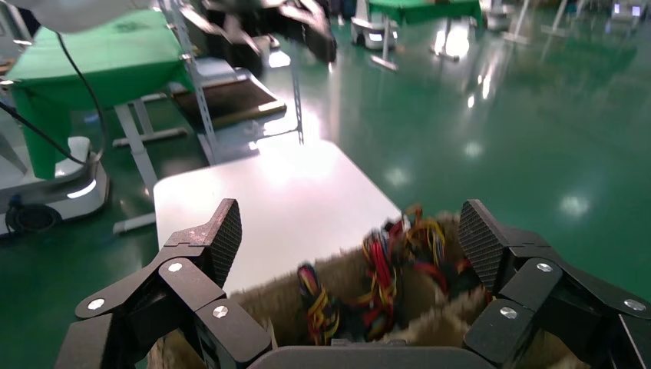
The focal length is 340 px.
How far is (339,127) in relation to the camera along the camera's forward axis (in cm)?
246.7

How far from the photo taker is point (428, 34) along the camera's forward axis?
4288 mm

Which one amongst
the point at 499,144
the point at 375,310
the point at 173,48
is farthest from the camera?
the point at 499,144

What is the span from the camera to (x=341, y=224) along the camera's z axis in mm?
830

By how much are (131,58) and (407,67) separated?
2729 mm

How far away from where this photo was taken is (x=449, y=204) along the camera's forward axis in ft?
5.866

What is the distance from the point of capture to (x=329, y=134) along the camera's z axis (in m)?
2.400

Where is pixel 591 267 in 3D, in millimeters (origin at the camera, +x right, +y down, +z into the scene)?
(1150, 344, 1446)

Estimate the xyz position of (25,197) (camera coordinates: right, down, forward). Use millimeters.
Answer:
(-1440, 43, 1581)

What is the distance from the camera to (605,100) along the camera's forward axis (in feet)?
8.897

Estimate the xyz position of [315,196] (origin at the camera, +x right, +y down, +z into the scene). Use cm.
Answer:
(-3.3, 2.3, 92.0)

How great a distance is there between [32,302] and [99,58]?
104.7 centimetres

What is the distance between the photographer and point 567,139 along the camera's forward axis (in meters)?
2.266

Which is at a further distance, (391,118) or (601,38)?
(601,38)

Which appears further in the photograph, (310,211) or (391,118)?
(391,118)

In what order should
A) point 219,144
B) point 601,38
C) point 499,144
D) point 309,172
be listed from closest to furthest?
point 309,172, point 219,144, point 499,144, point 601,38

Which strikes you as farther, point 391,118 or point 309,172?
point 391,118

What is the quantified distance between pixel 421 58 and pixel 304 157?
303.9cm

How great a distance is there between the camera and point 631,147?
7.126ft

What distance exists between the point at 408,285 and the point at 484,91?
295.0 centimetres

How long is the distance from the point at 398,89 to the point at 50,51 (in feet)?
7.941

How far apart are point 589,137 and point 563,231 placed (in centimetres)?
107.0

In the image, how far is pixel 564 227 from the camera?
5.369ft
